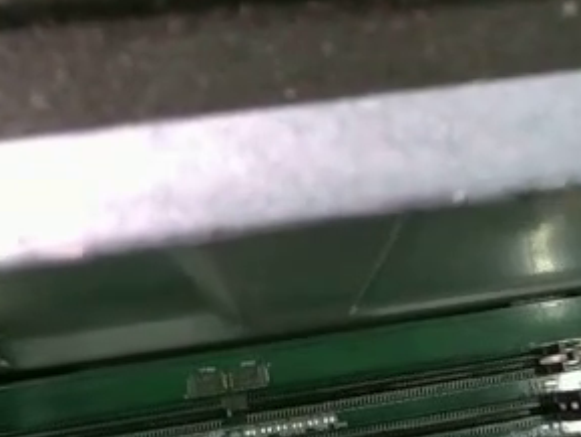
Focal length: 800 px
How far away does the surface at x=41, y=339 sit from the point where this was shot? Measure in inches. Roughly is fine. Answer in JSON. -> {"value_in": 7}
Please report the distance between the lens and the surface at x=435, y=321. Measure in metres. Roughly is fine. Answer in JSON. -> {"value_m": 0.18}
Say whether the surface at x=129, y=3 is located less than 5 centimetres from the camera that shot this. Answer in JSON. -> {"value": true}
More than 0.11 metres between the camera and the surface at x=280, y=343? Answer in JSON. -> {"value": true}
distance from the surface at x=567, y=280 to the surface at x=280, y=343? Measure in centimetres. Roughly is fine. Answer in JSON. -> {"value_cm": 7}
